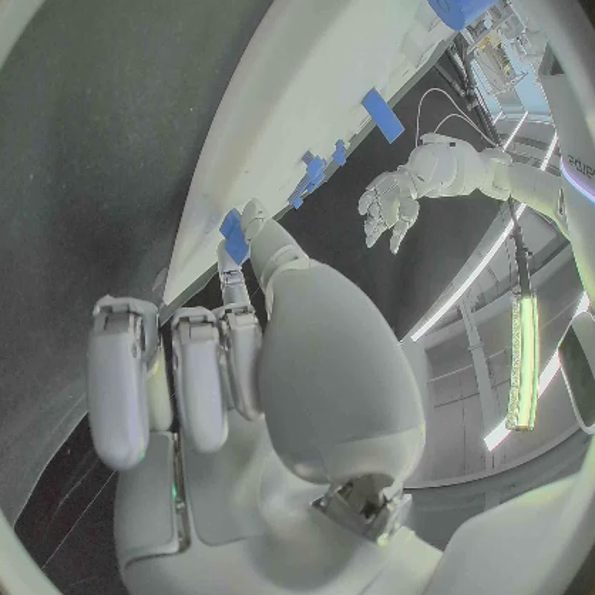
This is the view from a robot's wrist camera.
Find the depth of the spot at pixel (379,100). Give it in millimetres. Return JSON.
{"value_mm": 107}
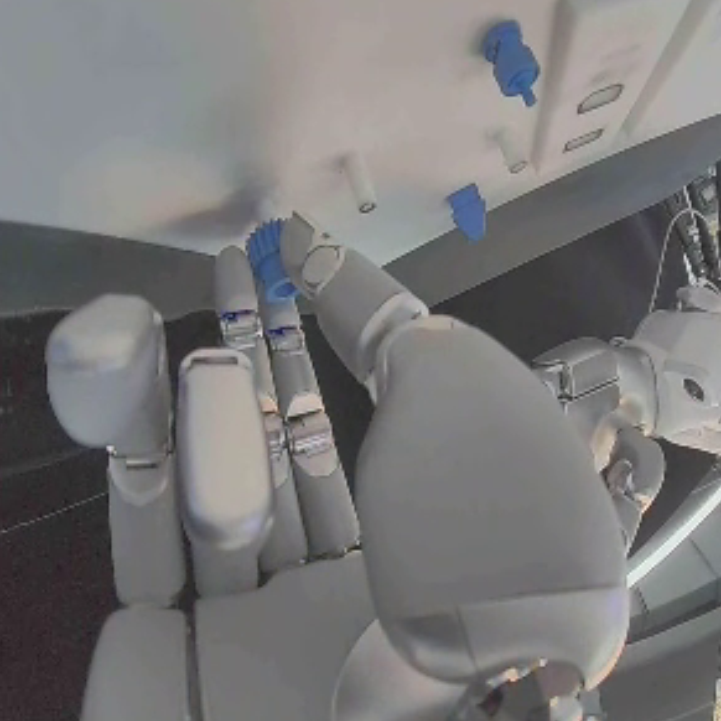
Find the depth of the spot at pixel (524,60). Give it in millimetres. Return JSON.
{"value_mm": 79}
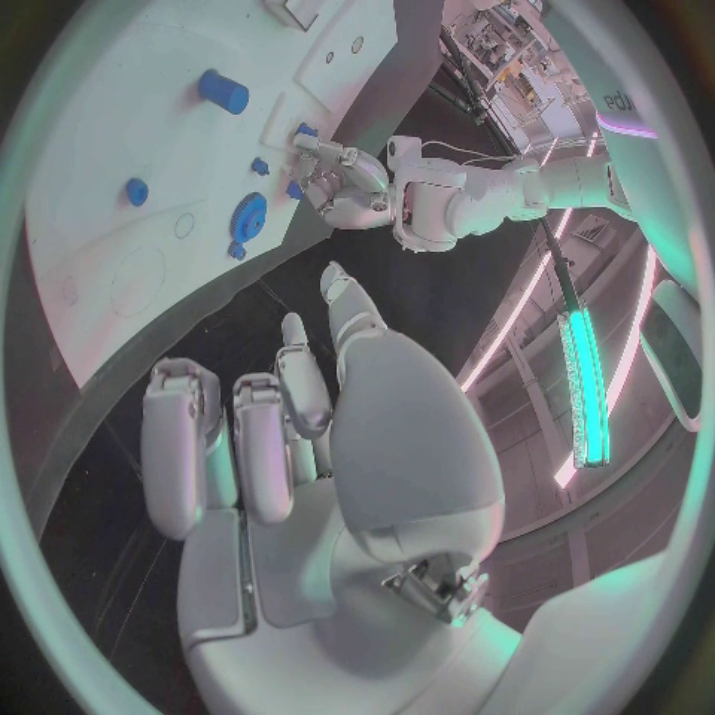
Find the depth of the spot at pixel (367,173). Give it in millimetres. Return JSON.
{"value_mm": 190}
